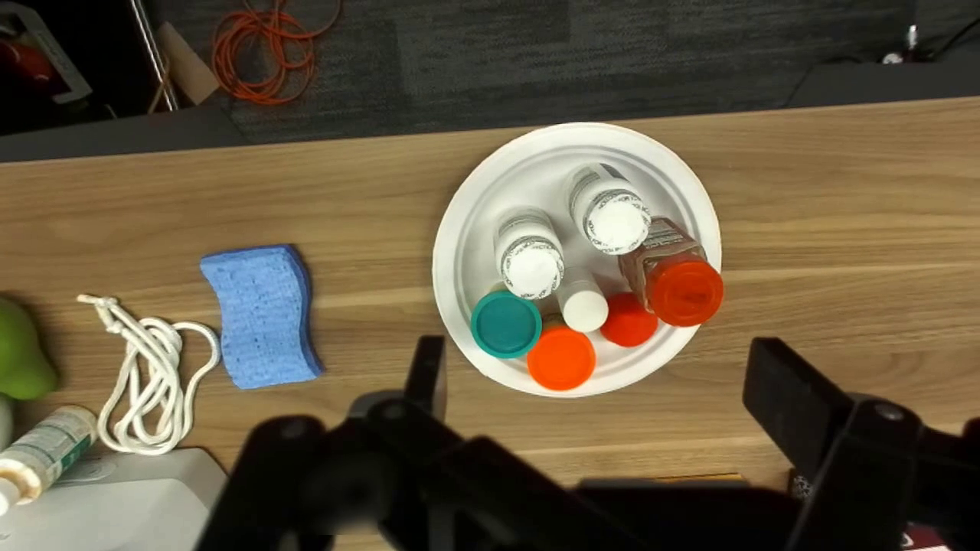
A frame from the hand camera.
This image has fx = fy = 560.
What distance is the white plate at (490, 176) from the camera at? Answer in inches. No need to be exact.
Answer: About 16 in
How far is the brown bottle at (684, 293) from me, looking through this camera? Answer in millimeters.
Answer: About 337 mm
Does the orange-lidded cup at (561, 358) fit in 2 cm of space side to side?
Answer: No
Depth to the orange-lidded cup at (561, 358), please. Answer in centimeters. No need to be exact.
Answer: About 41 cm
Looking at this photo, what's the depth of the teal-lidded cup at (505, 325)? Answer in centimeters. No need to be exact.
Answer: About 40 cm
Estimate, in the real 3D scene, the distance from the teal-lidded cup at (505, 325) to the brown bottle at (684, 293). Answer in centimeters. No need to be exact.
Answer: About 13 cm
